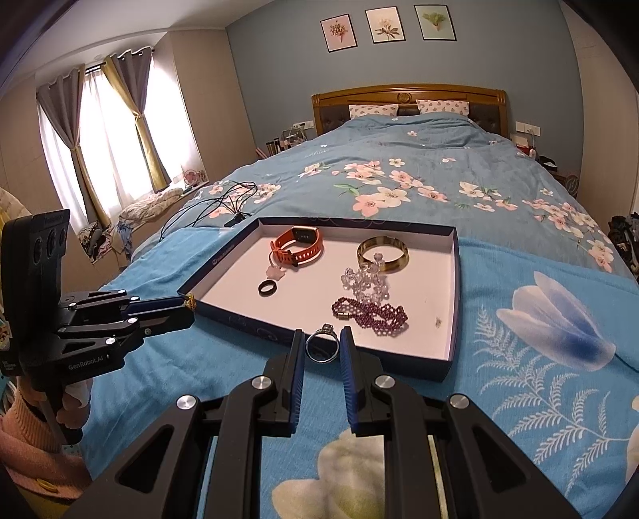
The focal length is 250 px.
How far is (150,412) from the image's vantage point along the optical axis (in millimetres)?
170

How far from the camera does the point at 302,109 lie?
2.127 metres

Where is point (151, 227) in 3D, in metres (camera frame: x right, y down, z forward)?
(-1.511, -0.438, 1.787)

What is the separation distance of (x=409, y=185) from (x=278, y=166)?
0.772 meters

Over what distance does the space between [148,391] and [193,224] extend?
0.743 meters

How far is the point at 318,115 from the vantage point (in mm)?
2040

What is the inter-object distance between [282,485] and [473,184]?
0.899 meters

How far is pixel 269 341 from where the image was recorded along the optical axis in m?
0.224

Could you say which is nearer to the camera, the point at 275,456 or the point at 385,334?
the point at 275,456

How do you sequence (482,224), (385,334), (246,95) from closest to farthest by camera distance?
1. (385,334)
2. (482,224)
3. (246,95)

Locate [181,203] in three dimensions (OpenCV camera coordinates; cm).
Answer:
(-135.0, -71.2, 203.5)

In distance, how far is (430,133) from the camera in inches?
51.50

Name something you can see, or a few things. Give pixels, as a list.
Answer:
- stone (321, 348)

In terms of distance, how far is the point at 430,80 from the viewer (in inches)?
55.83

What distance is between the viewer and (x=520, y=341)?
158 millimetres

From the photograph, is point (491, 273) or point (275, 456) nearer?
point (275, 456)

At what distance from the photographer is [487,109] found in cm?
126.0

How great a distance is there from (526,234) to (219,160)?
8.932 ft
